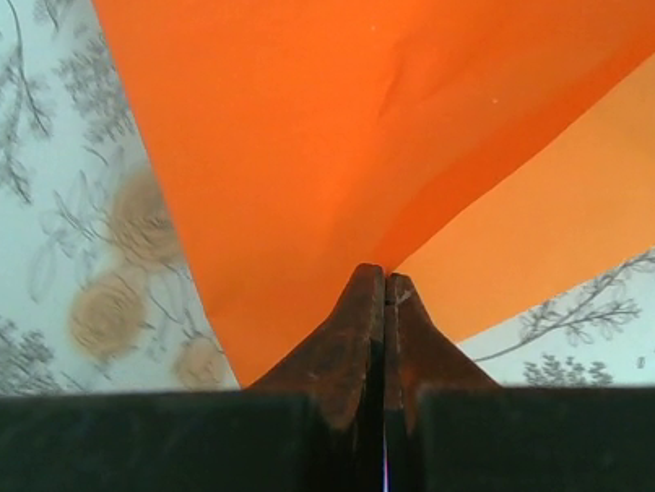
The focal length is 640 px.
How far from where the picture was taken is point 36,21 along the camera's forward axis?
0.848 ft

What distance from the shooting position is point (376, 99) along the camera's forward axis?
0.721ft

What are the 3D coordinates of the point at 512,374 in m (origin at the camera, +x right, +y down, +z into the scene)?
(0.025, 0.017, 0.085)

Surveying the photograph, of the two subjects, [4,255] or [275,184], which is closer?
[275,184]

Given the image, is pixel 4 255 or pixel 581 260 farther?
pixel 4 255

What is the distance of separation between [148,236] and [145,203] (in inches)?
0.49

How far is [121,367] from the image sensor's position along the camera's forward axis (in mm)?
237

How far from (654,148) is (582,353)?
7.7cm

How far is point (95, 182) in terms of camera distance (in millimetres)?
247

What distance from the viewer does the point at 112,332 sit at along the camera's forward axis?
0.785ft

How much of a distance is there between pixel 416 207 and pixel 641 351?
93mm

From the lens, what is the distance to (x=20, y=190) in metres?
0.25

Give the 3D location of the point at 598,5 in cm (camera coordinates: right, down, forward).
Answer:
(9.8, -8.7, 21.7)

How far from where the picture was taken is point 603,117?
0.712 feet

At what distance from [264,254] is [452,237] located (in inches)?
2.54

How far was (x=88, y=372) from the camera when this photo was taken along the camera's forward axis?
238mm

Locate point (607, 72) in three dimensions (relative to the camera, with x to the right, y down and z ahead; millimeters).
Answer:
(100, -62, 216)

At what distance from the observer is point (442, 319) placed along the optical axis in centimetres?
21.9

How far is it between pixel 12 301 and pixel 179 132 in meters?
0.09

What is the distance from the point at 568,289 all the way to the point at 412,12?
0.11 m

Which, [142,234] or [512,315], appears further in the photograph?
[142,234]
